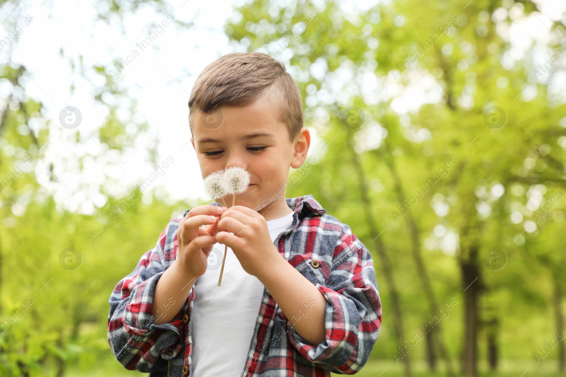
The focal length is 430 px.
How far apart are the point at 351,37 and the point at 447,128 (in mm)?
3097

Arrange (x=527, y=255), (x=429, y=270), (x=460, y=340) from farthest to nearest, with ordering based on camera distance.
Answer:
(x=460, y=340) → (x=429, y=270) → (x=527, y=255)

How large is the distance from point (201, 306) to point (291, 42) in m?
4.23

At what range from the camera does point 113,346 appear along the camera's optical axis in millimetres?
1485

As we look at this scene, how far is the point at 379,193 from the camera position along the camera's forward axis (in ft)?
35.0

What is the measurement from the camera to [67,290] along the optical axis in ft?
28.5

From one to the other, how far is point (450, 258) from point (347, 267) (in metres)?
11.1

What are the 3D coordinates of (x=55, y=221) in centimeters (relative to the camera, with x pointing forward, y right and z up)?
(591, -313, -45)

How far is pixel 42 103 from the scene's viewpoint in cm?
429

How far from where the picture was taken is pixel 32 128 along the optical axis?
185 inches

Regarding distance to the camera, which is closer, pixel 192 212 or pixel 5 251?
pixel 192 212

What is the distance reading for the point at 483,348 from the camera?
23250mm

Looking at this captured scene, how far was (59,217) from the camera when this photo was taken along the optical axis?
586 cm

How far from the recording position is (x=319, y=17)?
5.63 meters

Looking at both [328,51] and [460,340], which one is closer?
[328,51]

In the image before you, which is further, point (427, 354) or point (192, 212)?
point (427, 354)

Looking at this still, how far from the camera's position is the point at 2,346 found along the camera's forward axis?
2820mm

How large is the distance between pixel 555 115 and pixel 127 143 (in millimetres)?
6713

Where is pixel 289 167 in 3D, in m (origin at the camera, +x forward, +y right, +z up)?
(1.66, 0.02, 0.08)

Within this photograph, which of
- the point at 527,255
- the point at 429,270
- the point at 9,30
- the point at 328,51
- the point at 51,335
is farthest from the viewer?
the point at 429,270

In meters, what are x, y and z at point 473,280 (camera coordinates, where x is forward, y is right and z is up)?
(10.68, 4.73, -2.27)

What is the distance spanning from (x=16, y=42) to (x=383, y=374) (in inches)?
549

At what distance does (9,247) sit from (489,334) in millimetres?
14333
